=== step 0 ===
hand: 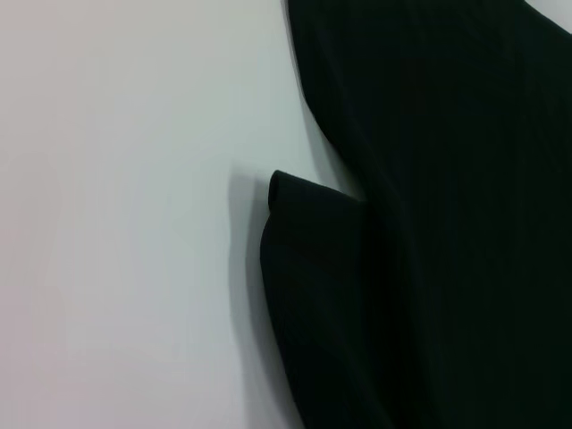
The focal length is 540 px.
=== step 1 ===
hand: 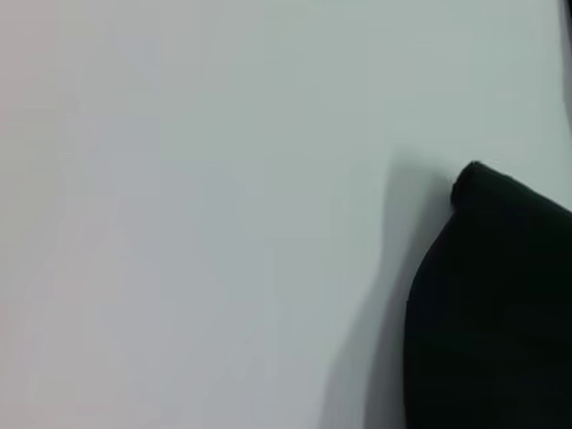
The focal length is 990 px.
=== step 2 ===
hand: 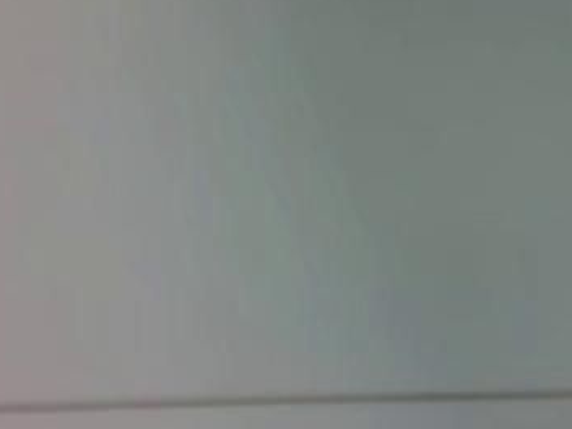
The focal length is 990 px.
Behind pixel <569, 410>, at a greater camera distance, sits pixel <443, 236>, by 2 in.
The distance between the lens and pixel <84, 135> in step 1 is 10 in.
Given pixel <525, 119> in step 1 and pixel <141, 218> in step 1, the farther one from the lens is pixel <525, 119> in step 1.
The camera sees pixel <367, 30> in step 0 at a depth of 17 in.
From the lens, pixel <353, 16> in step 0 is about 17 in away.
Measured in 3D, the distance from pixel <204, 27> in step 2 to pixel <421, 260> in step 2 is 7 in.
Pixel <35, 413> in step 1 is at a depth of 8 in.
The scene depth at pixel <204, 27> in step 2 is 20 in.
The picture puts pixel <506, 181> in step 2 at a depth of 19 in.
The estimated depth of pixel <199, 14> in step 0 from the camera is 13 in.
